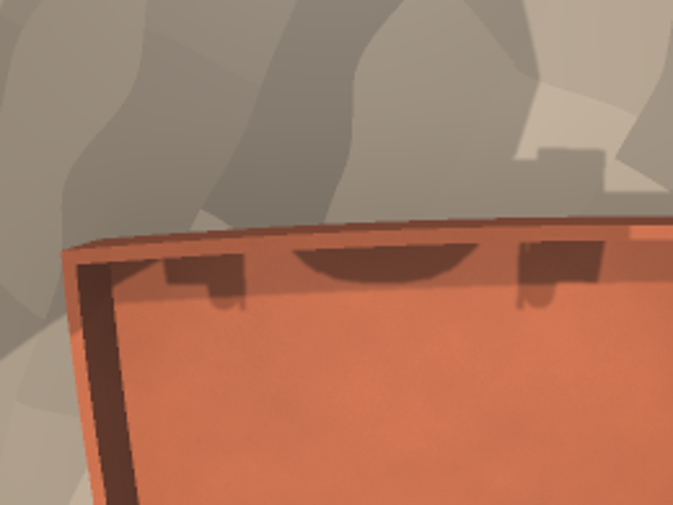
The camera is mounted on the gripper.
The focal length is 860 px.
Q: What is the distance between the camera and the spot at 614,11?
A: The camera sees the spot at 614,11 at a depth of 0.253 meters.
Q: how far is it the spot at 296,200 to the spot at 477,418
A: The spot at 477,418 lies at a distance from the spot at 296,200 of about 0.090 meters.
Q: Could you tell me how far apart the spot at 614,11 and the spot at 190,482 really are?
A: Between the spot at 614,11 and the spot at 190,482, the distance is 0.205 meters.
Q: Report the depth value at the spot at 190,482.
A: Relative to the camera, the spot at 190,482 sits at a depth of 0.275 meters.
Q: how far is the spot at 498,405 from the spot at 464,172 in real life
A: Taking depth into account, the spot at 464,172 and the spot at 498,405 are 0.075 meters apart.
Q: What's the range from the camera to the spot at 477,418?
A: Along the camera's viewing axis, the spot at 477,418 is 0.266 meters out.
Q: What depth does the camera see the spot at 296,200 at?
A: From the look of it, the spot at 296,200 is 0.266 meters from the camera.
